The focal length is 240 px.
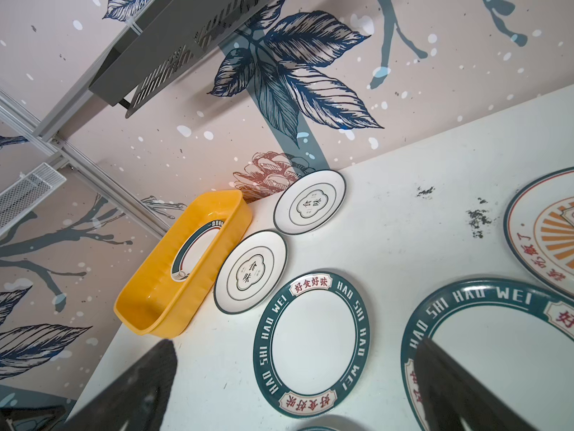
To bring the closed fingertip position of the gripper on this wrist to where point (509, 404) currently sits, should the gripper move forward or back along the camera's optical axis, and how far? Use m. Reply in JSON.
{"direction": "forward", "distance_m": 0.114}

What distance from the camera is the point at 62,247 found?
2.149ft

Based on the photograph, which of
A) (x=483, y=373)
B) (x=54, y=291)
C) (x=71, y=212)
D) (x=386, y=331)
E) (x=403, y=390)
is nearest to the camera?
(x=483, y=373)

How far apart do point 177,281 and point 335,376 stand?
1.432ft

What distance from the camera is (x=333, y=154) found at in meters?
0.566

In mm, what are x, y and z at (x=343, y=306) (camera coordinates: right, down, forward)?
(82, 123, 348)

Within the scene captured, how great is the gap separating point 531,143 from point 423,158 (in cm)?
14.9

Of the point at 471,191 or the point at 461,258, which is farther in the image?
the point at 471,191

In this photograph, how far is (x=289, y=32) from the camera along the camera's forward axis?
0.425 m

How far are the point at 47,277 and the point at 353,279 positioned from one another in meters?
0.736

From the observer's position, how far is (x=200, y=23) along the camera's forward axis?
0.292 m

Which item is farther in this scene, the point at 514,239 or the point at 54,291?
the point at 54,291

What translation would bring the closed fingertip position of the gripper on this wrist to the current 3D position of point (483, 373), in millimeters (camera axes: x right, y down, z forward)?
(190, 95, 134)

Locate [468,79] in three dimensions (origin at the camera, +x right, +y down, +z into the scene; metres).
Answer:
(0.324, -0.227, 0.414)

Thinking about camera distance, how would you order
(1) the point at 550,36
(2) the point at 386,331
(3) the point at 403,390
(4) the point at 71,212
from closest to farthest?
1. (3) the point at 403,390
2. (2) the point at 386,331
3. (1) the point at 550,36
4. (4) the point at 71,212

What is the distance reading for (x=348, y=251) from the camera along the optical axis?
0.410 m

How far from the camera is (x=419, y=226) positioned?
367 millimetres

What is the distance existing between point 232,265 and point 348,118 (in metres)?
0.392

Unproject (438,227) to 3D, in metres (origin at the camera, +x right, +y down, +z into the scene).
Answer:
(0.225, 0.016, 0.349)

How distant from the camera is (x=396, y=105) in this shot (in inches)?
18.48

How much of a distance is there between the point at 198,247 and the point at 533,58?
77.5cm

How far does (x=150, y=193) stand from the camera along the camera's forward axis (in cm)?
78.2

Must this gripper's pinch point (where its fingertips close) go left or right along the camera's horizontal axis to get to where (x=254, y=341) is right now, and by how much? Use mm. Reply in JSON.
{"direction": "left", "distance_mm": 51}

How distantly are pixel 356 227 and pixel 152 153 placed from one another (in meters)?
0.575

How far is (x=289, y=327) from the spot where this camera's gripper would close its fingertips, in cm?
30.4

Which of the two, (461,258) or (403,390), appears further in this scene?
(461,258)

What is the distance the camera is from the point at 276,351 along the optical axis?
363 millimetres
